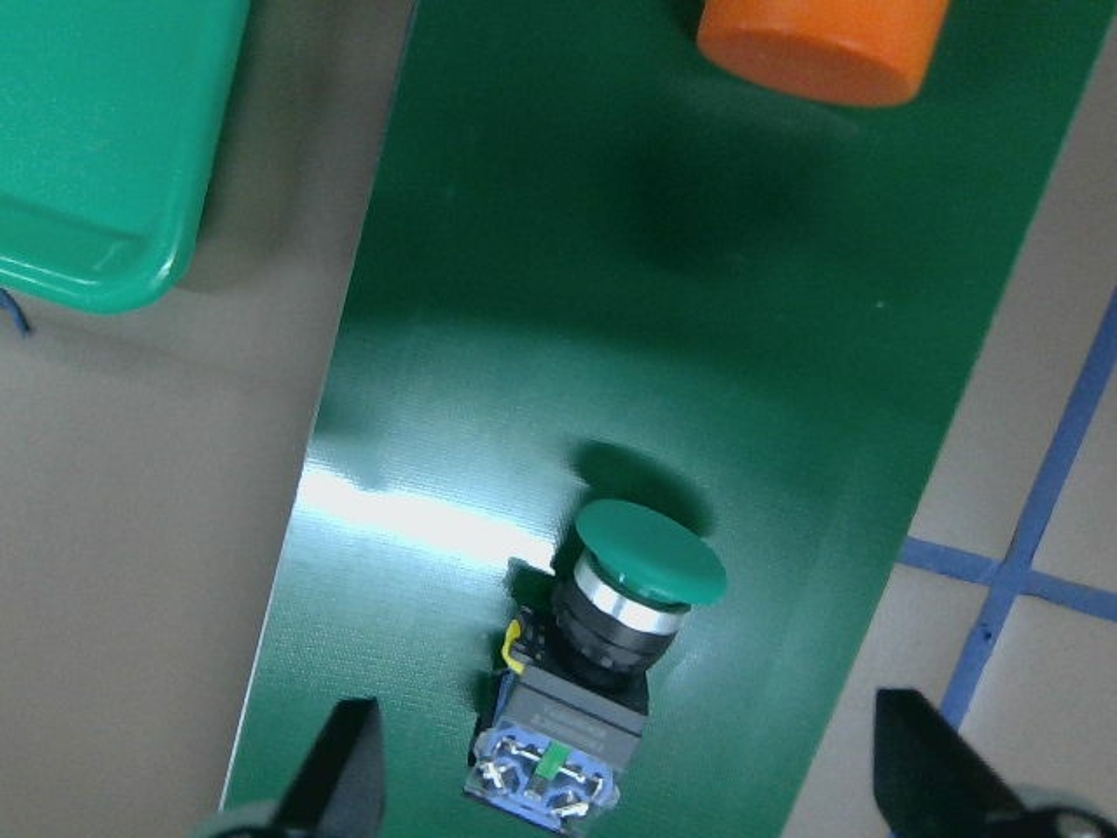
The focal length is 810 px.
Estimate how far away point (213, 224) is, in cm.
25.7
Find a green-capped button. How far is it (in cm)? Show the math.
Position in the image: (650, 554)
Edges: (578, 514), (722, 596)
Span in pixels = sqrt((722 - 578)^2 + (596 - 514)^2) = 166 px
Physical span ≈ 3.9 cm
Distance from the camera = focal length * physical span / span in pixels = 810 * 3.9 / 166 = 19.0 cm
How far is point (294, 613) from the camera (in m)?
0.210
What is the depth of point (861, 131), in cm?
18.7
